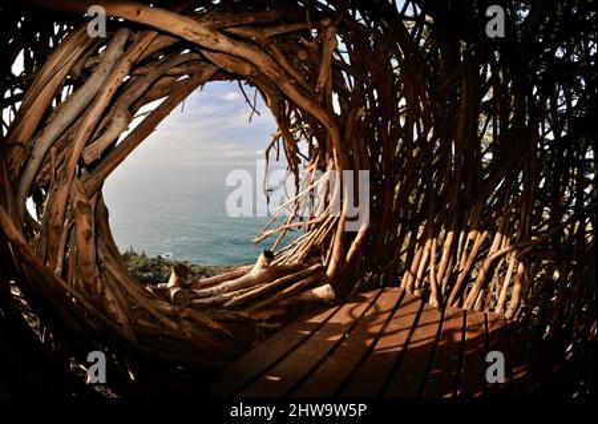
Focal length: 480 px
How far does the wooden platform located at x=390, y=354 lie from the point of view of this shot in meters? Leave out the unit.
1.68
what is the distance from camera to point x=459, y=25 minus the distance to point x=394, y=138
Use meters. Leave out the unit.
-0.32
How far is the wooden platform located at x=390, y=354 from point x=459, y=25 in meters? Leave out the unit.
1.34
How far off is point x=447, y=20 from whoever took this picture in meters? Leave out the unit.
1.97
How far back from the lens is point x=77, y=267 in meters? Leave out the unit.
1.56
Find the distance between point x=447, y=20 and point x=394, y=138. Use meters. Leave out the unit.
0.56
